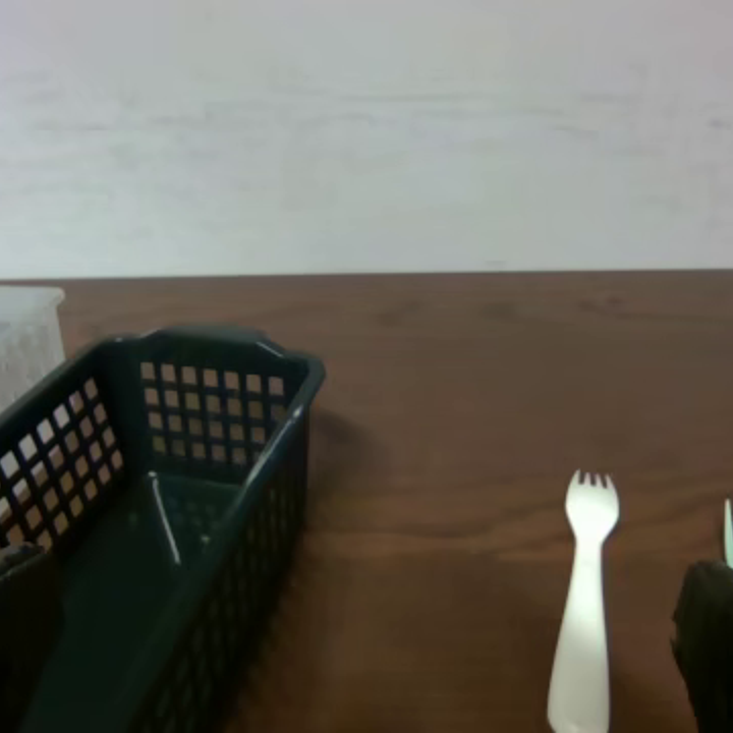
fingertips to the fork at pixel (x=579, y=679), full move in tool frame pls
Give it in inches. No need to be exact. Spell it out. Right: three inches / down: six inches / forward: four inches.
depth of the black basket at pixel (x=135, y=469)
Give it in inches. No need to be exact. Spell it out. Fourteen inches.
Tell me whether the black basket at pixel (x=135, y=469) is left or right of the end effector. Left.
